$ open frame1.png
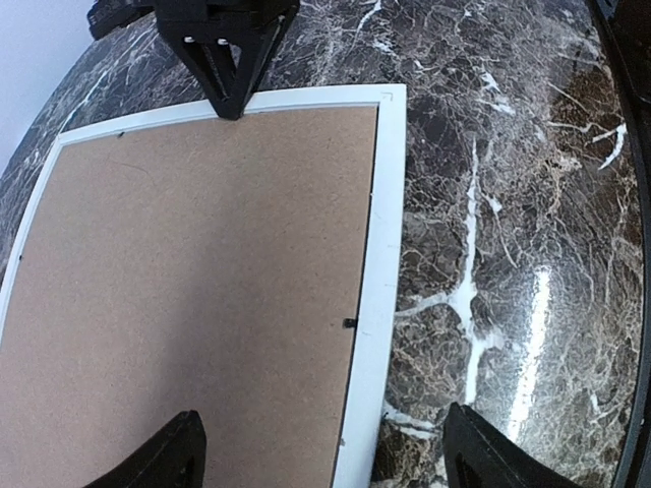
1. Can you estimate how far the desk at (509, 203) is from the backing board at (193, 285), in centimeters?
18.9
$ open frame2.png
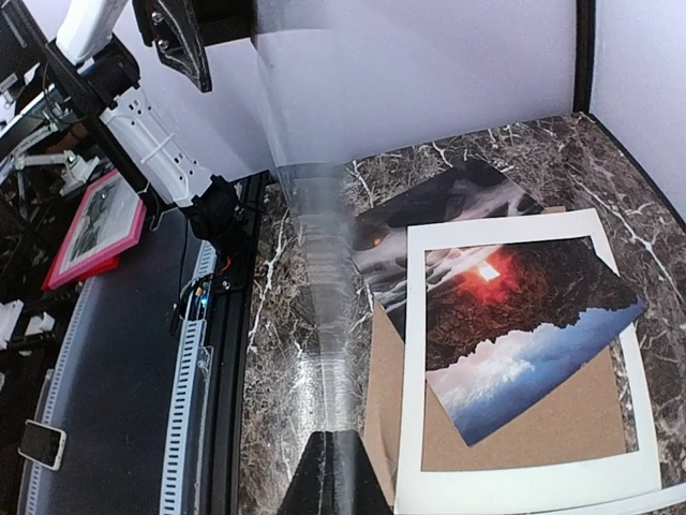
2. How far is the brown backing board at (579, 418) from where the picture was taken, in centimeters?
31.7
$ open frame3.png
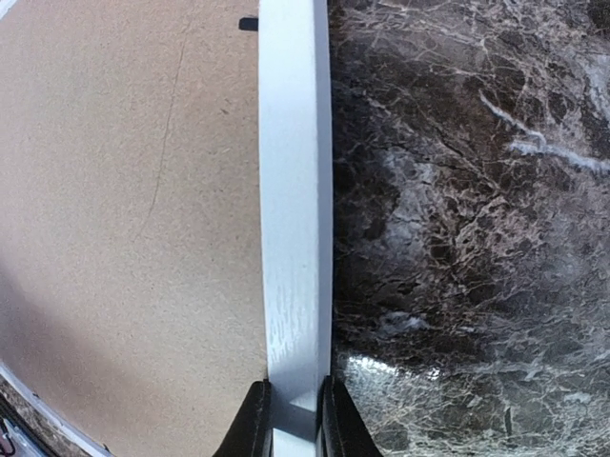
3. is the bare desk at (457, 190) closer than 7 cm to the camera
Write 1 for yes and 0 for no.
0
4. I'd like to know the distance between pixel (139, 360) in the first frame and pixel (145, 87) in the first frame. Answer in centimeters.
27.6
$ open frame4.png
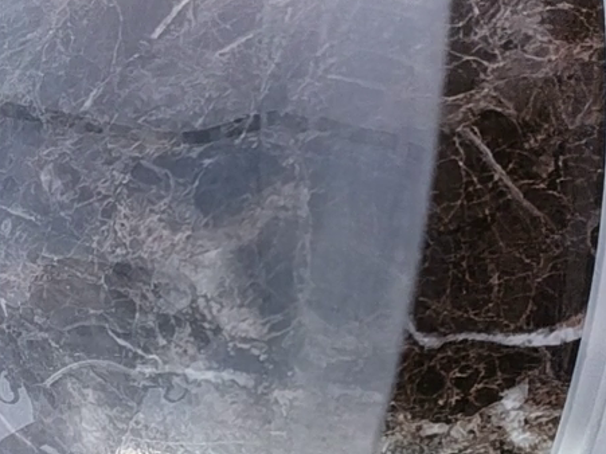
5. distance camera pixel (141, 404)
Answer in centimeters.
15.0
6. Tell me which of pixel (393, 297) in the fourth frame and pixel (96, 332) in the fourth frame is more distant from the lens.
pixel (96, 332) in the fourth frame
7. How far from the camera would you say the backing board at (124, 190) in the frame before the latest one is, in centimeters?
13.1
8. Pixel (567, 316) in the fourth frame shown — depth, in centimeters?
10.5
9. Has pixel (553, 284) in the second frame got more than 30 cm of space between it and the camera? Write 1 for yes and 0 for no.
1
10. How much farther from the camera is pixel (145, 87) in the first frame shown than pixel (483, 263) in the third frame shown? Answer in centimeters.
21.9
